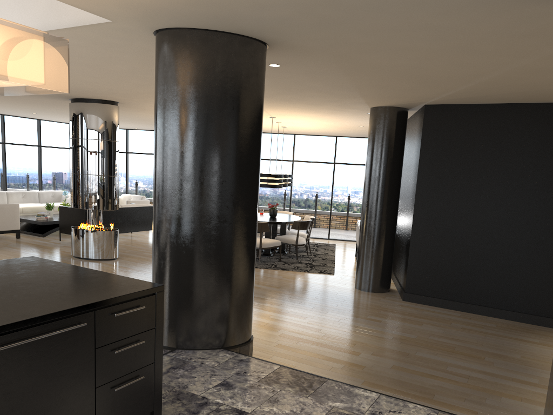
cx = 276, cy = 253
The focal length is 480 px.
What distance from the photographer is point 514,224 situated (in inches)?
238

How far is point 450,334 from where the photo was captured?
5474 mm

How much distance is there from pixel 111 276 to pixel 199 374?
1.13 metres

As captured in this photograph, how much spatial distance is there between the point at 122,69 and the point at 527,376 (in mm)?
5186

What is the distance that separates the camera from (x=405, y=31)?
3321 millimetres

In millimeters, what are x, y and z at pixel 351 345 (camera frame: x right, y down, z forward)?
(776, 952, 4948)

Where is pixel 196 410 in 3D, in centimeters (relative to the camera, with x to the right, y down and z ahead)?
(-50, 99, 298)

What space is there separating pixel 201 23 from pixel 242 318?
2.33 meters

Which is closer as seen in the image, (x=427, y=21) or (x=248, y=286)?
(x=427, y=21)

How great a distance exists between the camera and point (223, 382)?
340 centimetres

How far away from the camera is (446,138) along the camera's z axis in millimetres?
6341

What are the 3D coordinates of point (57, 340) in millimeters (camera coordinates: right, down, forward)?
(-960, 381, 2091)

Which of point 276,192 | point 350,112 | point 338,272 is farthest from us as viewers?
point 276,192

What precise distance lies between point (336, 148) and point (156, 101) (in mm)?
9189

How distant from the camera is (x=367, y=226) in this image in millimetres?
7168

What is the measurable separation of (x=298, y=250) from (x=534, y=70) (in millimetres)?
6899

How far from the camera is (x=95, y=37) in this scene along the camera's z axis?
3.98 m

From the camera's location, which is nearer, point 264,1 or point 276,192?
point 264,1

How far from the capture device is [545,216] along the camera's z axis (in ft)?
19.3

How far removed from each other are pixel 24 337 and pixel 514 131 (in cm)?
594

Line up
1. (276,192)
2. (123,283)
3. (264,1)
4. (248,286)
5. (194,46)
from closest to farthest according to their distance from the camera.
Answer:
(123,283)
(264,1)
(194,46)
(248,286)
(276,192)

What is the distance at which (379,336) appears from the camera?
17.3 feet

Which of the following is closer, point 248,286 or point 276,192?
point 248,286
